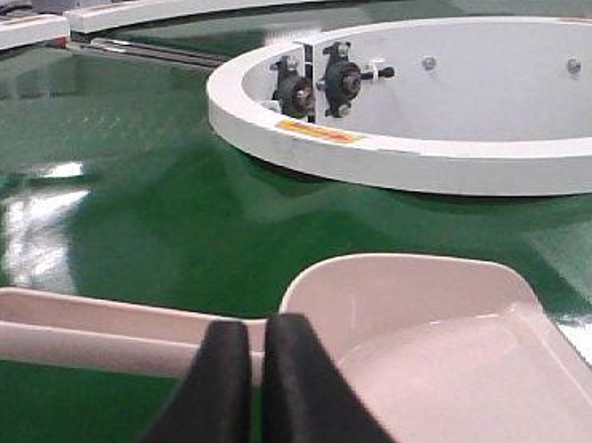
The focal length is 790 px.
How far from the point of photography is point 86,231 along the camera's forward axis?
593 mm

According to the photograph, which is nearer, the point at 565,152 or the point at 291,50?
the point at 565,152

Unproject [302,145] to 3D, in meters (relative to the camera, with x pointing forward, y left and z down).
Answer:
(0.669, -0.005, -0.065)

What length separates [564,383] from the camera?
15.73 inches

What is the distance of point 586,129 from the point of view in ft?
3.634

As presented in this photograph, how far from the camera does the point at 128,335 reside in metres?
0.319

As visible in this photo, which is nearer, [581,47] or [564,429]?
[564,429]

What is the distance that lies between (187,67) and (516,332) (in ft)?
2.545

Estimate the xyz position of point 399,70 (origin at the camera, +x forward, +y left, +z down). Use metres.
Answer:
(1.145, -0.150, -0.220)

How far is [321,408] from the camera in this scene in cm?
9.5

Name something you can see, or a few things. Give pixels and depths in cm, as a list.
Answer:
- dustpan (466,383): 40.0 cm

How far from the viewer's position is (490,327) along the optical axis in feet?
1.458

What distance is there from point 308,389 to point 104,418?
31.6cm

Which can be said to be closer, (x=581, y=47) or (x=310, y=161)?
(x=310, y=161)

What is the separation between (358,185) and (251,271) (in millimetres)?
164

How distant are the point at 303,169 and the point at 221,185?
0.073m

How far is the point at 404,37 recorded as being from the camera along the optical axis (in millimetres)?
1142

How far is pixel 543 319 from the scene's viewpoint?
1.461 feet
